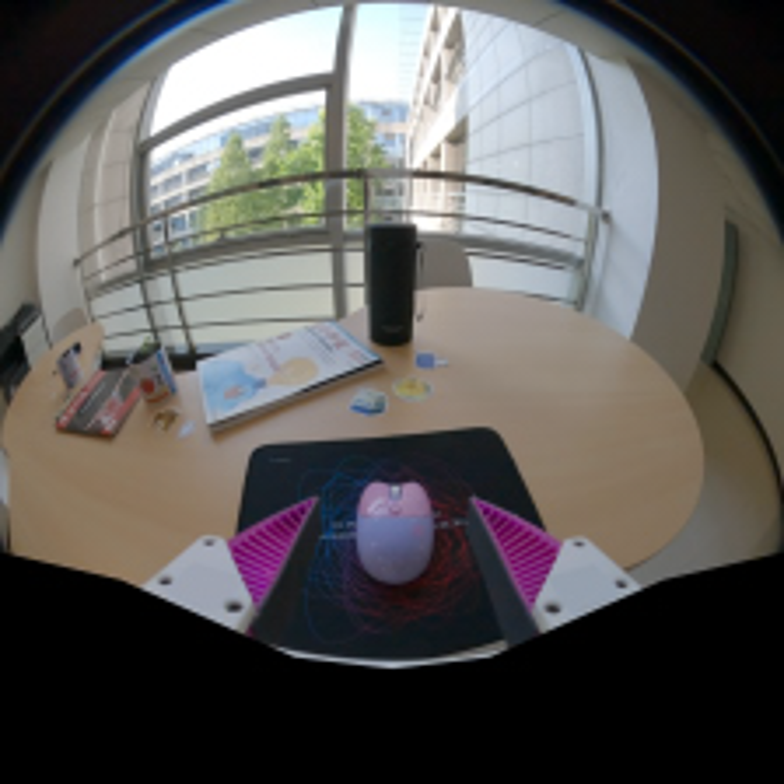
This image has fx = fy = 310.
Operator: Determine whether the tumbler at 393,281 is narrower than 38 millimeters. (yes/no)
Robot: No
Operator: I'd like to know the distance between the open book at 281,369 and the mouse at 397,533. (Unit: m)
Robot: 0.330 meters
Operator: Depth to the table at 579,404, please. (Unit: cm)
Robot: 41.9 centimeters
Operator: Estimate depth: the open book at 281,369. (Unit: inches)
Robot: 18.0 inches
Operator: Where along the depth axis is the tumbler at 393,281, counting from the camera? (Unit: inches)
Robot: 18.6 inches
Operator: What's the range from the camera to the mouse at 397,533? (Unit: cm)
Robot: 22.0 centimeters
